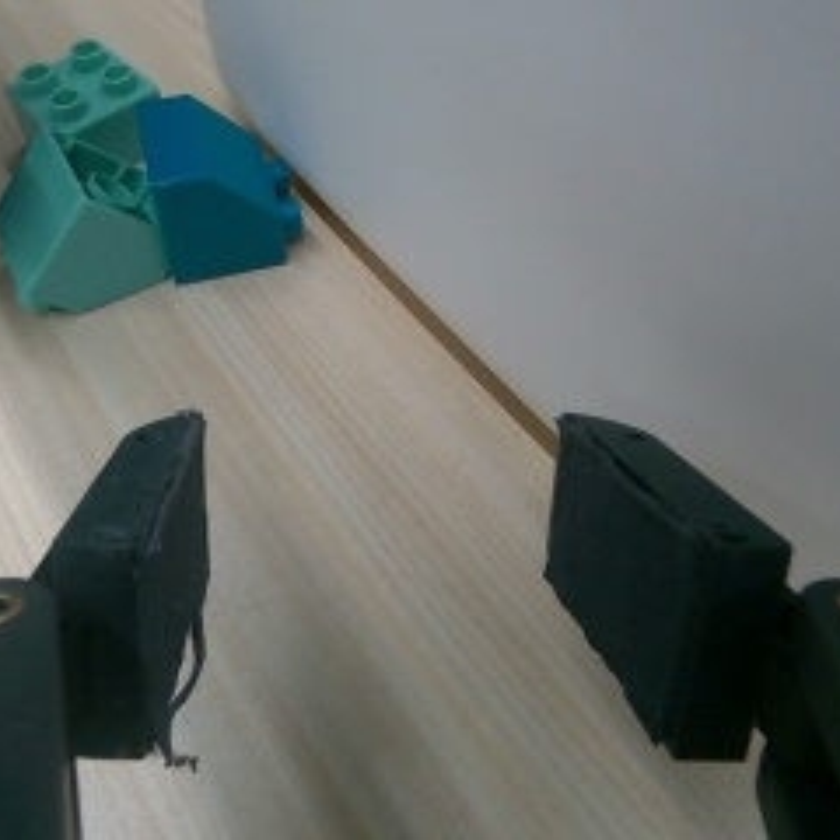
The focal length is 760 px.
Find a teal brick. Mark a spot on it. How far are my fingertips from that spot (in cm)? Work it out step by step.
Where the fingertips would meet: at (372, 478), depth ≈ 11.2 cm
Teal brick: at (75, 215), depth ≈ 16.6 cm
Forward = object depth - fingertip depth = 16.6 - 11.2 = 5.4 cm
Right of the fingertips ≈ -6.1 cm
Down from the fingertips ≈ -5.3 cm
Straight-line distance = sqrt(forward^2 + right^2 + down^2) = sqrt(5.4^2 + (-6.1)^2 + (-5.3)^2) = 9.7 cm
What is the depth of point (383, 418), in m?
0.168
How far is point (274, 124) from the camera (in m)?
0.190
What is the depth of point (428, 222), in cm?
14.9
